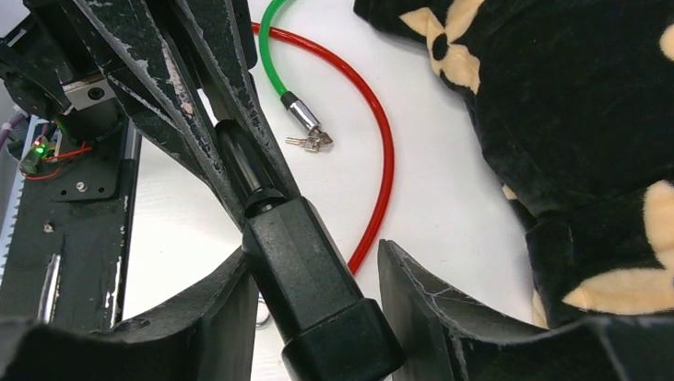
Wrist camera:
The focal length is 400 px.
Less than 19 centimeters between the lens and pixel (x=582, y=28)?
(A) No
(B) Yes
A
whats closer to the camera pixel (x=549, y=17) or pixel (x=193, y=289)
(A) pixel (x=549, y=17)
(B) pixel (x=193, y=289)
B
Distance of pixel (x=435, y=268) from the lens?
(A) 11.6 centimeters
(B) 21.9 centimeters
(C) 78.2 centimeters
(D) 41.4 centimeters
D
Depth estimate for pixel (x=397, y=337), please.
(A) 2.9 centimeters
(B) 4.5 centimeters
(C) 10.6 centimeters
(D) 6.9 centimeters
C
Depth to pixel (x=535, y=87), please.
(A) 62.7 centimeters
(B) 38.0 centimeters
B
What's the distance from my viewpoint to pixel (x=459, y=243)?
(A) 27.1 centimeters
(B) 10.9 centimeters
(C) 17.1 centimeters
(D) 42.7 centimeters
D
Give an estimate of the distance between pixel (x=435, y=268) and pixel (x=535, y=87).
(A) 205.8 centimeters
(B) 43.3 centimeters
(C) 94.4 centimeters
(D) 19.9 centimeters
D
Straight-line distance, pixel (x=459, y=243) to pixel (x=193, y=289)?
(A) 37.3 centimeters
(B) 18.6 centimeters
A
